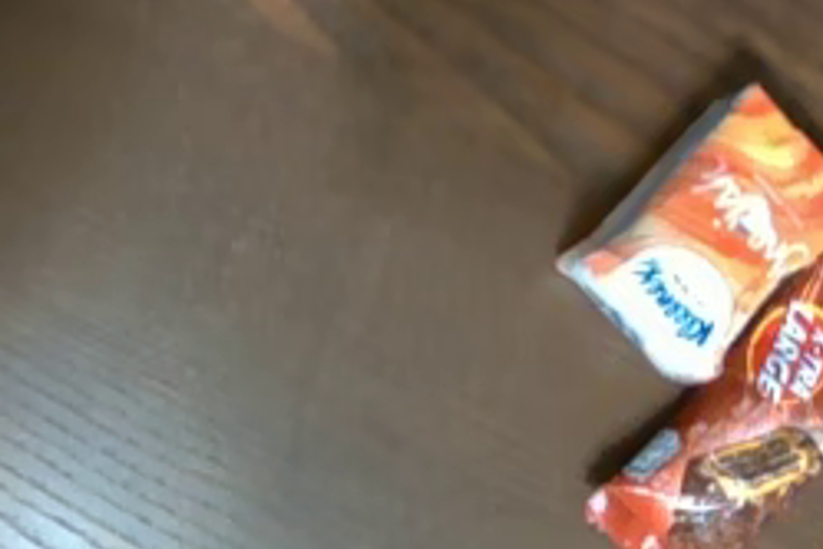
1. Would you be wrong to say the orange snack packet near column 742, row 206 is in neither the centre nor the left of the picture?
no
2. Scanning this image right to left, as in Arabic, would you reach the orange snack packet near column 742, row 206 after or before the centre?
before
